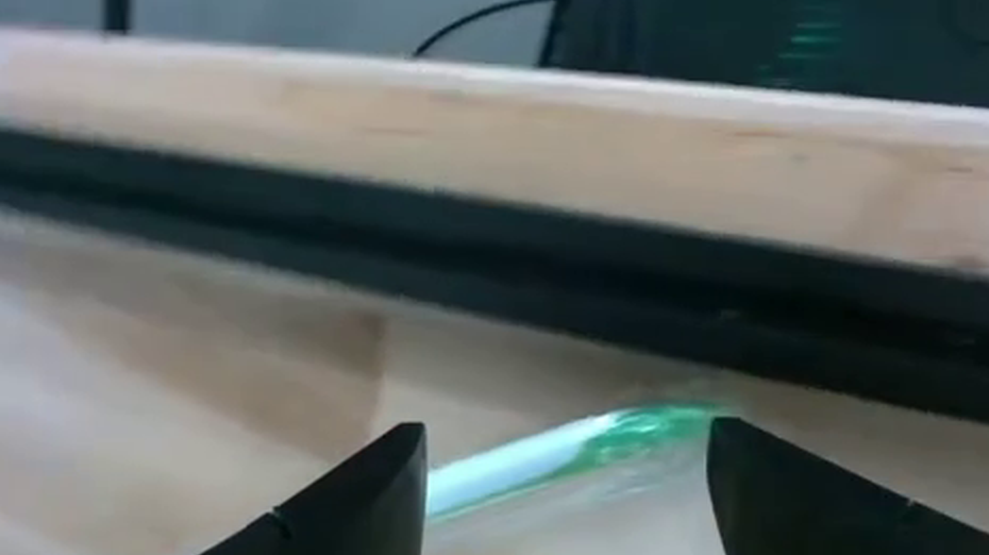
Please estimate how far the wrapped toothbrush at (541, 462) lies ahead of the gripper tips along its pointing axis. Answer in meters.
0.020
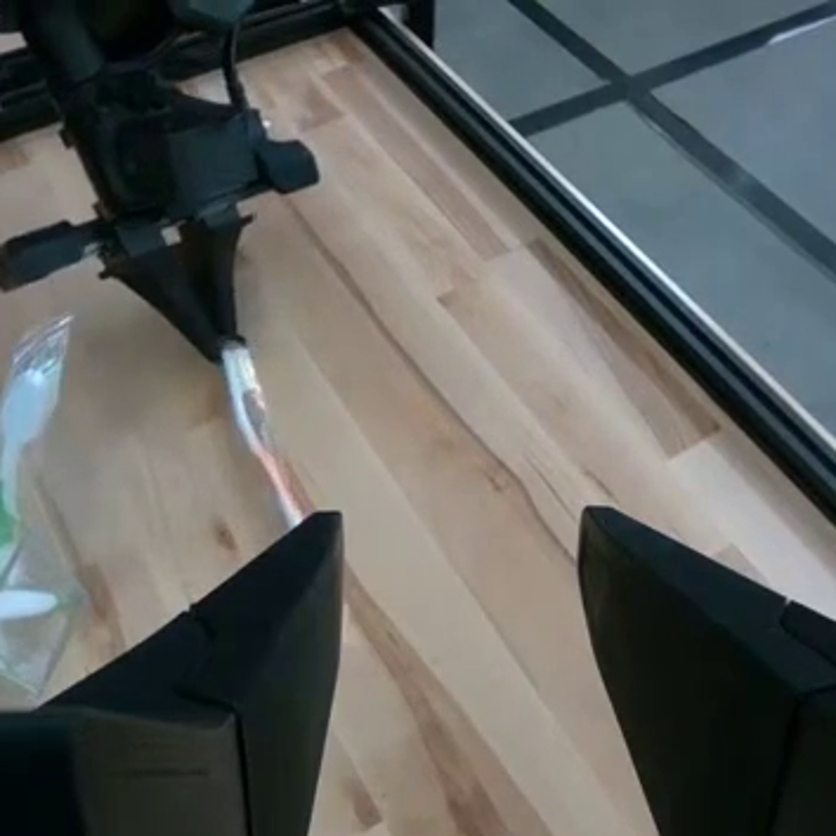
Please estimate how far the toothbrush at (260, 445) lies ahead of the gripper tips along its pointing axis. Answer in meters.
0.293
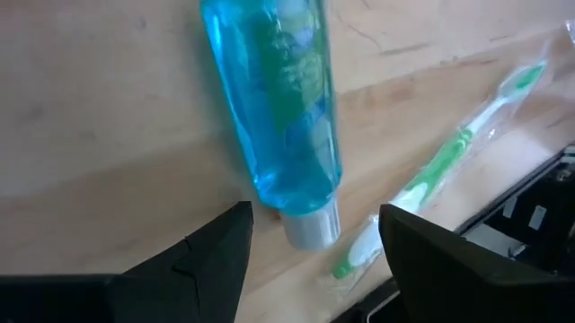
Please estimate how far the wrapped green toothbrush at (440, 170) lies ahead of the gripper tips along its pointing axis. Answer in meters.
0.059
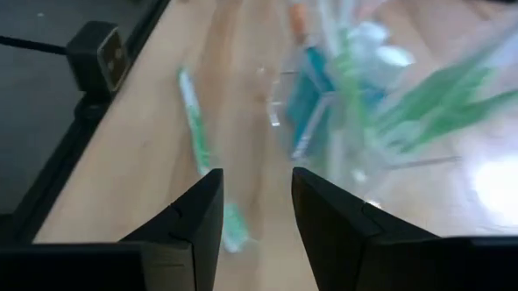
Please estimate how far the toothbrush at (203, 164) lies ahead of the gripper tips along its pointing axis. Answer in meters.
0.103
